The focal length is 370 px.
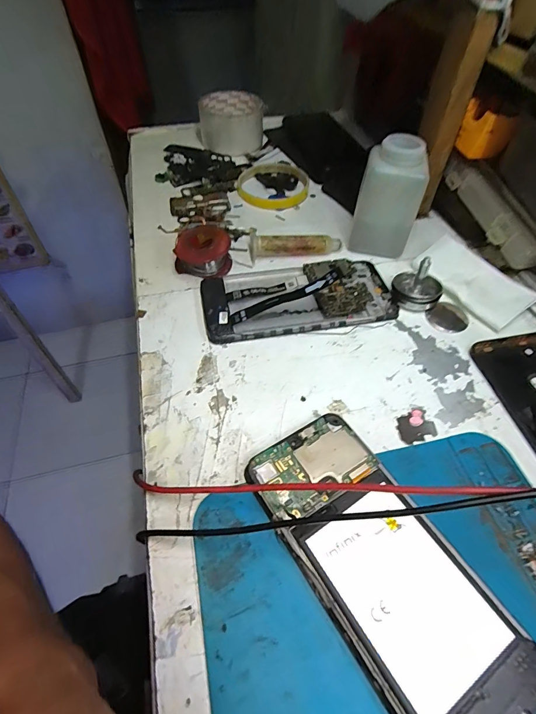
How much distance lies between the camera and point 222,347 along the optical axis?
28.5cm

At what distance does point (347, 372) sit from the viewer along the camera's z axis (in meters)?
0.274

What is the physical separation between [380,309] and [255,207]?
196 millimetres

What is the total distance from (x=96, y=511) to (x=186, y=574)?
41.55 inches

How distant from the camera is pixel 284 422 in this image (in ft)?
0.803

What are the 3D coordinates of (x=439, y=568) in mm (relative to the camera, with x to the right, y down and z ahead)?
(87, 107, 190)

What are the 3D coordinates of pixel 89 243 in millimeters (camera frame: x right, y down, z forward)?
(-621, -394, 1298)

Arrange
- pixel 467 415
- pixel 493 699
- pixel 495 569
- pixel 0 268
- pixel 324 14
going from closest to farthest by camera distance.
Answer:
pixel 493 699 → pixel 495 569 → pixel 467 415 → pixel 324 14 → pixel 0 268

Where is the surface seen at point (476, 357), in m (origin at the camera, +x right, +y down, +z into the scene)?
(0.159, 0.000, 0.286)

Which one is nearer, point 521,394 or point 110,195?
point 521,394

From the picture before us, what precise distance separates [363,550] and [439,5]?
18.48 inches

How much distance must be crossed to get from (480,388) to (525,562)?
0.367 feet

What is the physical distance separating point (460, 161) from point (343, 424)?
29.6cm

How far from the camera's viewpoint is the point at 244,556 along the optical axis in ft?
0.646

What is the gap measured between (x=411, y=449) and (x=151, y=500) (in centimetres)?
16.1

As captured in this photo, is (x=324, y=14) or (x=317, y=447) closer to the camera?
(x=317, y=447)

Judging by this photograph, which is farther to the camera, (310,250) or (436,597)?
(310,250)

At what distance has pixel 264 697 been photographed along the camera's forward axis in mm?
163

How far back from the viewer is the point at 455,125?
339 millimetres

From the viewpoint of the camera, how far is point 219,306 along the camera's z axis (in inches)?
11.79

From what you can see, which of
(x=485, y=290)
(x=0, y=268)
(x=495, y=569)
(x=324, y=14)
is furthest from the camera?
(x=0, y=268)

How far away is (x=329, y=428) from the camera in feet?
0.775

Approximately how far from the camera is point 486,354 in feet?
0.938
